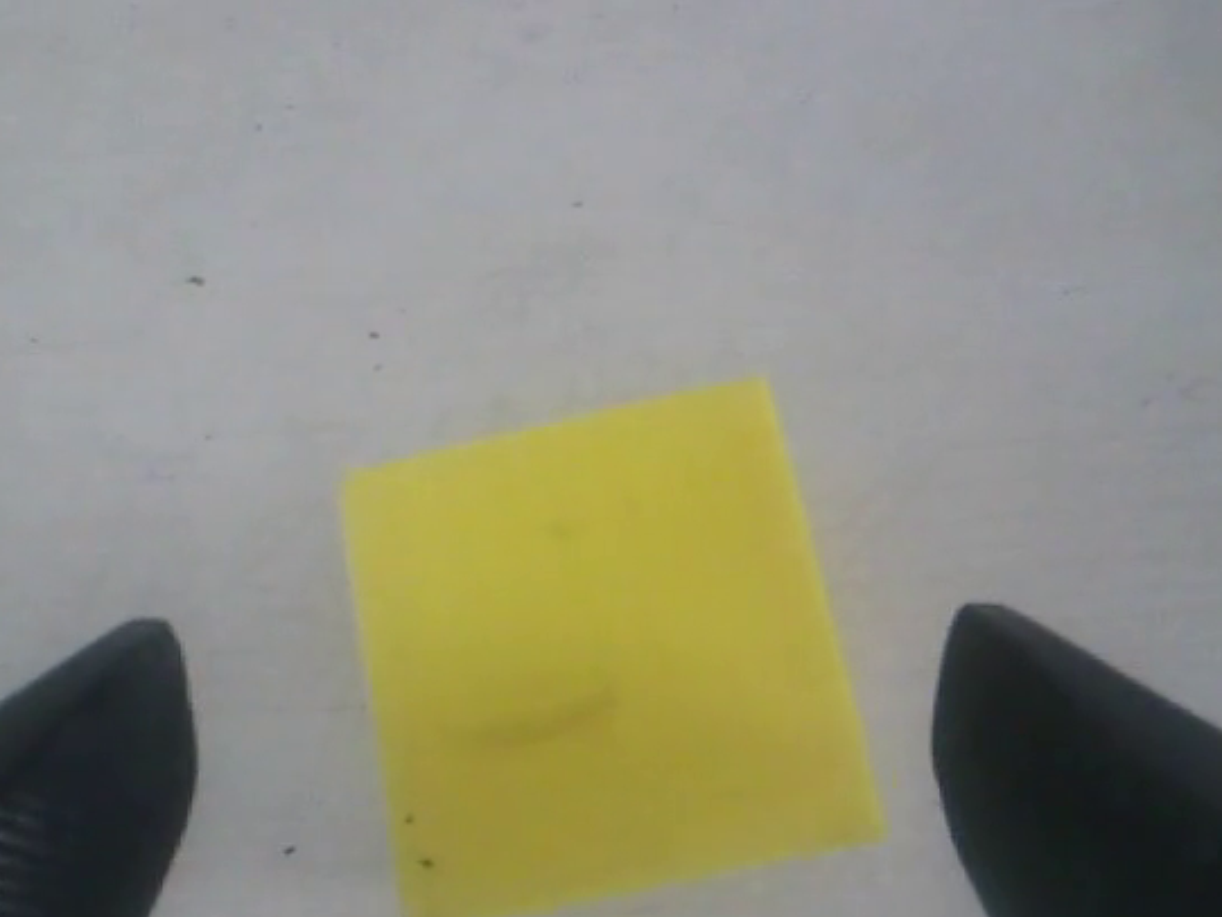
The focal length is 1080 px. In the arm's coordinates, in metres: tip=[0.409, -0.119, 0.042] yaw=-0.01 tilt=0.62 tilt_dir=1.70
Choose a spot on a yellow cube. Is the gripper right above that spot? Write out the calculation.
Yellow cube: pixel (615, 699)
Spot straight below the gripper: (560, 745)
Gap right in the picture ≈ 0.007 m
Gap up in the picture ≈ 0.006 m
Picture right, in the arm's axes = (cos(yaw), sin(yaw)) = (cos(-0.01), sin(-0.01)) = (1.000, -0.010)
Picture up, in the arm's axes = (-sin(yaw), cos(yaw)) = (0.010, 1.000)
Move = gap right × picture right + gap up × picture up = 0.007 × (1.000, -0.010) + 0.006 × (0.010, 1.000) = (0.007, 0.006) m
Target = tip + move = (0.409, -0.119) + (0.007, 0.006) = (0.416, -0.113) m
Distance to move = √(0.007² + 0.006²) = 0.009 m
Lined up (within 0.02 m)? 0.009 < 0.02, so yes
